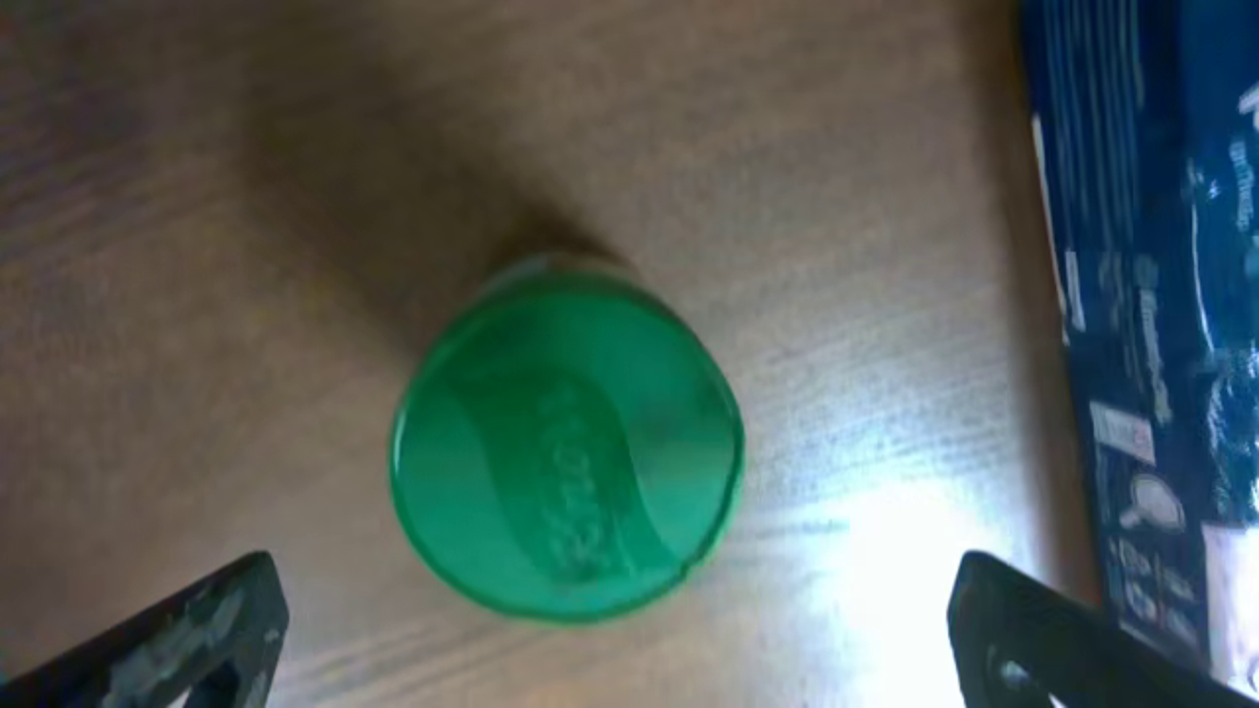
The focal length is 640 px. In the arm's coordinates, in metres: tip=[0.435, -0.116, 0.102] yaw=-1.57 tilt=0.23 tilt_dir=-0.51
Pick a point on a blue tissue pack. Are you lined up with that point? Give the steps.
Blue tissue pack: pixel (1143, 65)
Going straight down, the gripper lands at: (609, 512)
Error right in the image ≈ 0.131 m
Error up in the image ≈ 0.088 m
Image right, in the arm's axes = (cos(yaw), sin(yaw)) = (cos(-1.57), sin(-1.57)) = (0.001, -1.000)
Image up, in the arm's axes = (-sin(yaw), cos(yaw)) = (1.000, 0.001)
Move = error right * image right + error up * image up = 0.131 * (0.001, -1.000) + 0.088 * (1.000, 0.001) = (0.088, -0.131) m
Target = tip + move = (0.435, -0.116) + (0.088, -0.131) = (0.523, -0.247) m
Length of the move = sqrt(0.088^2 + (-0.131)^2) = 0.158 m
Lined up (within 0.02 m)? 0.158 >= 0.02, so no
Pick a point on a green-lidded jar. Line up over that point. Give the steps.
Green-lidded jar: pixel (565, 461)
Going straight down, the gripper lands at: (609, 512)
Error right in the image ≈ -0.008 m
Error up in the image ≈ 0.011 m
Image right, in the arm's axes = (cos(yaw), sin(yaw)) = (cos(-1.57), sin(-1.57)) = (0.001, -1.000)
Image up, in the arm's axes = (-sin(yaw), cos(yaw)) = (1.000, 0.001)
Move = error right * image right + error up * image up = -0.008 * (0.001, -1.000) + 0.011 * (1.000, 0.001) = (0.011, 0.008) m
Target = tip + move = (0.435, -0.116) + (0.011, 0.008) = (0.446, -0.108) m
Length of the move = sqrt(0.011^2 + 0.008^2) = 0.014 m
Lined up to begin with (within 0.02 m)? 0.014 < 0.02, so yes
